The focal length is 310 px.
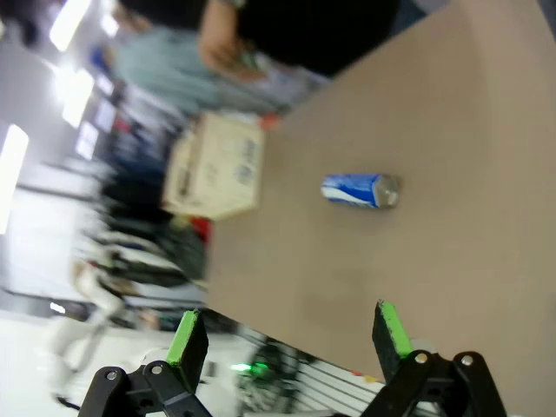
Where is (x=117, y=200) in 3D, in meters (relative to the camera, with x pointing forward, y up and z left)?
(1.689, 0.094, 0.920)

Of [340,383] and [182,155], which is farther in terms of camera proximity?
[182,155]

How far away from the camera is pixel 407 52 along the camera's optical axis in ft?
1.59

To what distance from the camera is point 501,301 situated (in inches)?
11.90

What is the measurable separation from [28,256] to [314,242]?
203.0 cm

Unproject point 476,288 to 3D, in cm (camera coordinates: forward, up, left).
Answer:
(33.5, -8.9, -24.3)

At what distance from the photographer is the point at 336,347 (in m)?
0.54

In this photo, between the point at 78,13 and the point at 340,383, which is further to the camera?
the point at 78,13

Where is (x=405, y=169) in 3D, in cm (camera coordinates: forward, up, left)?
(46.9, 7.2, -19.7)

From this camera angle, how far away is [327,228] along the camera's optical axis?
61.7 cm

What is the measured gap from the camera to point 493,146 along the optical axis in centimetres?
33.7

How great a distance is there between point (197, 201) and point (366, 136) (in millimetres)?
541

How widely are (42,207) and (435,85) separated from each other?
7.464 feet

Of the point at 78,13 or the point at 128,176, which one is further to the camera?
the point at 78,13

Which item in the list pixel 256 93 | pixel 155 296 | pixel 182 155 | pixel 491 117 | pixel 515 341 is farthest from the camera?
pixel 256 93

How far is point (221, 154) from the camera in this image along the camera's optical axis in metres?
0.87

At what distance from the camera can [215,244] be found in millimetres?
1161

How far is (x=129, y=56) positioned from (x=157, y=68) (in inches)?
7.64

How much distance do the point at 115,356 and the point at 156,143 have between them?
1.82m

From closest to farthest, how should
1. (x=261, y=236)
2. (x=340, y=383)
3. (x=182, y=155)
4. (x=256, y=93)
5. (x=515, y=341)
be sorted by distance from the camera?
(x=515, y=341) < (x=340, y=383) < (x=261, y=236) < (x=182, y=155) < (x=256, y=93)

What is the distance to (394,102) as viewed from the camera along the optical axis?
503 millimetres

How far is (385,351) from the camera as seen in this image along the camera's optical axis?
0.12m

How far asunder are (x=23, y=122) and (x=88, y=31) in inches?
37.49
